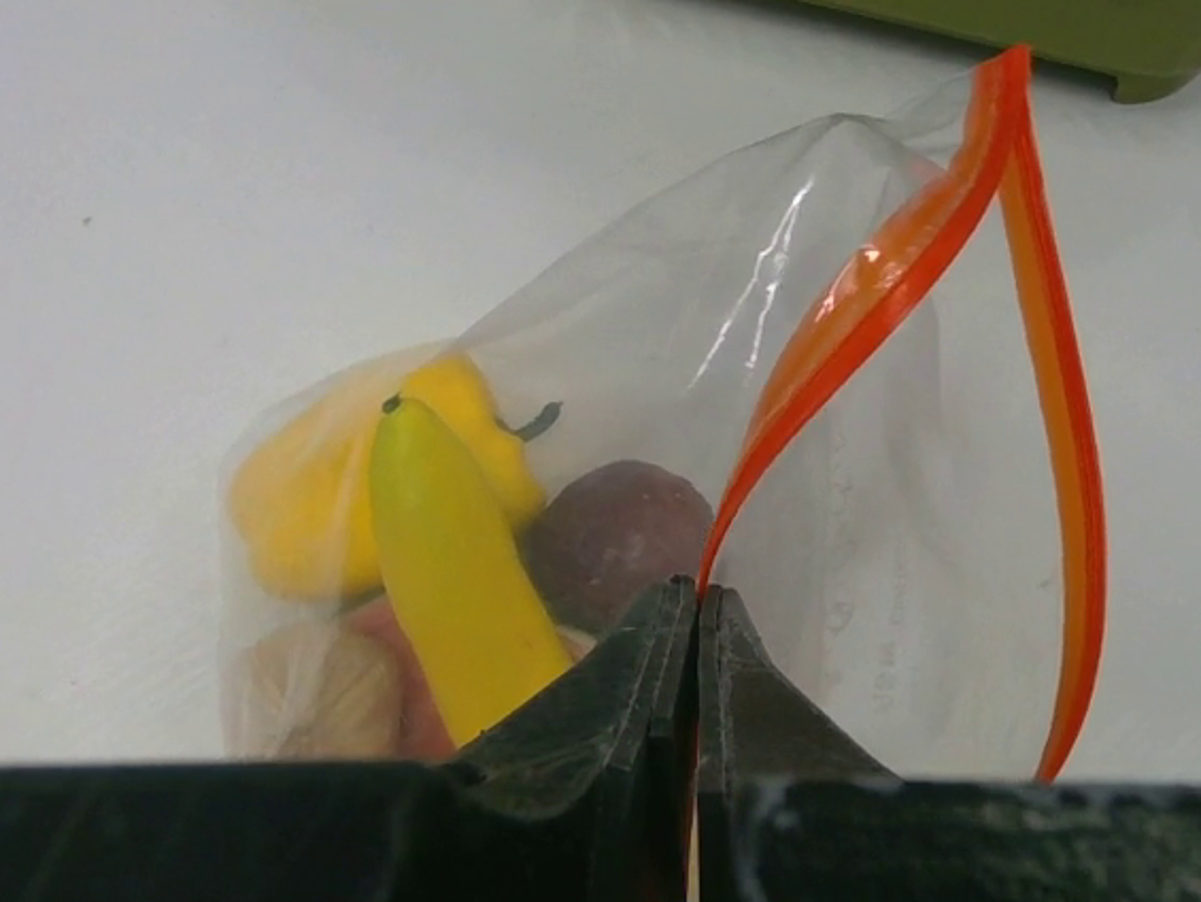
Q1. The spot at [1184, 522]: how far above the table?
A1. 0 mm

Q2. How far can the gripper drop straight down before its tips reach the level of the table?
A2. 172 mm

